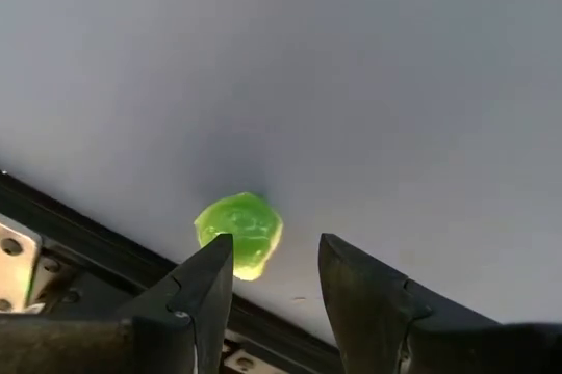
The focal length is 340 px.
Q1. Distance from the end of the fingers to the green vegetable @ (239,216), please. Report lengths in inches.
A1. Approx. 0.8 inches

